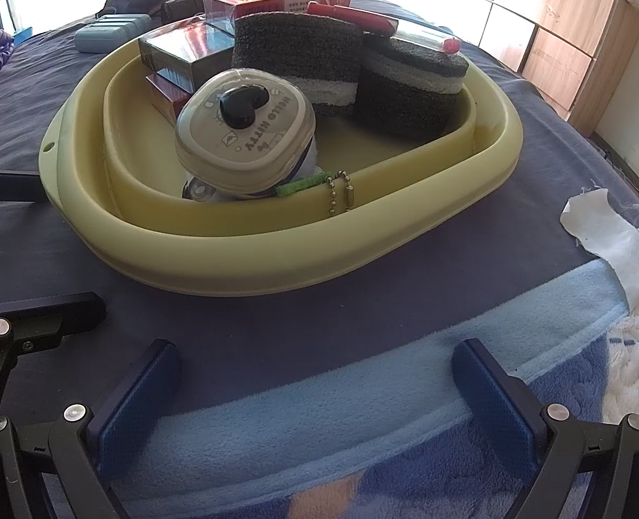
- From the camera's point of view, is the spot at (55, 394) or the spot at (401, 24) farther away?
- The spot at (401, 24) is farther.
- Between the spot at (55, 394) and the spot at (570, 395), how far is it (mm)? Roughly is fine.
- That's roughly 259 millimetres.
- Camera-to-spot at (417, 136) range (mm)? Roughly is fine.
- 198 millimetres.
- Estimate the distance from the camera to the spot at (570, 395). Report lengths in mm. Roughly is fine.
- 132 millimetres or so.
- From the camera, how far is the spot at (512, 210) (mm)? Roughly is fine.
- It's 204 millimetres away.
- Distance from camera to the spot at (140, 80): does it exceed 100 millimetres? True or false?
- true
